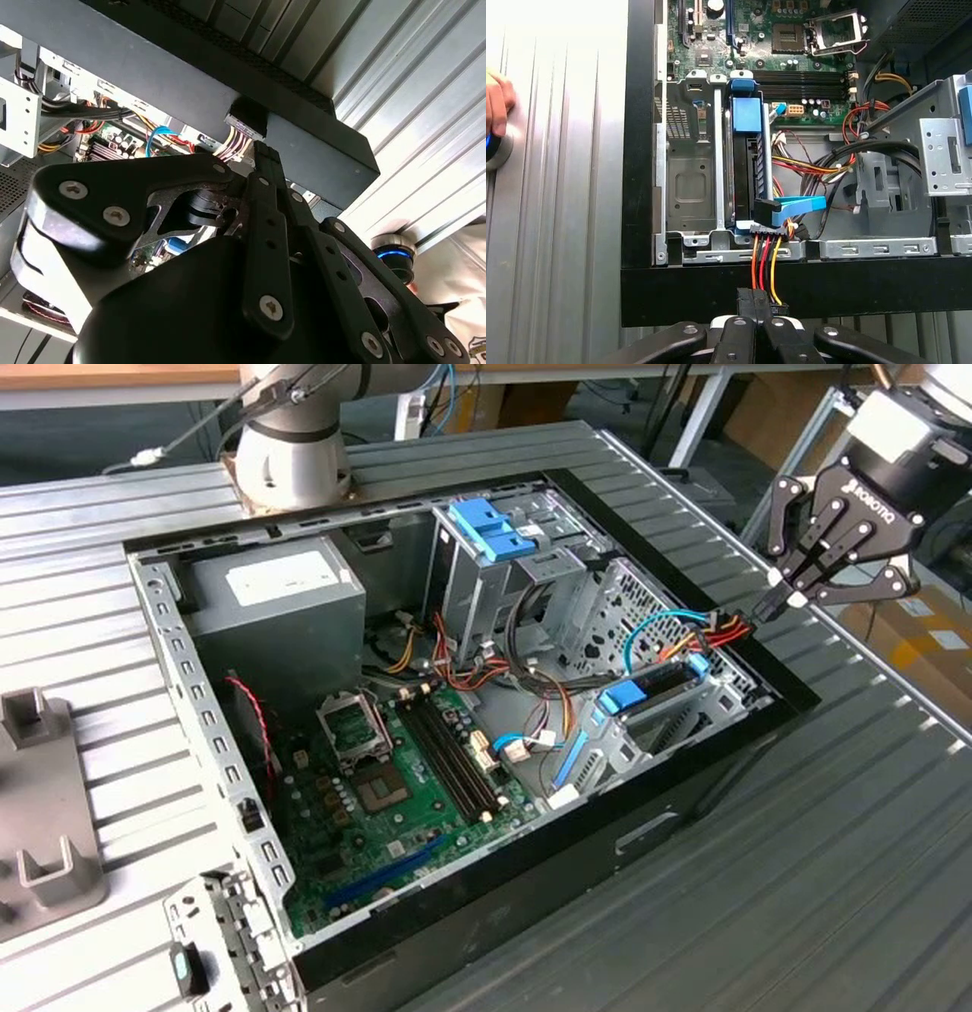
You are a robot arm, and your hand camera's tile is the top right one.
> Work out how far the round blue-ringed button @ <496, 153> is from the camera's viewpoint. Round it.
About 13 in.
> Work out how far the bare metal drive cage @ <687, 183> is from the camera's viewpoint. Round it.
About 14 in.
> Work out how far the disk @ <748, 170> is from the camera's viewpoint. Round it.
About 9 in.
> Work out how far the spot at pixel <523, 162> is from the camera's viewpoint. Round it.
About 14 in.
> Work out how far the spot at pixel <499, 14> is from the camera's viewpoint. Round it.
About 15 in.
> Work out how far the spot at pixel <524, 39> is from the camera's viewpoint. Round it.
About 15 in.
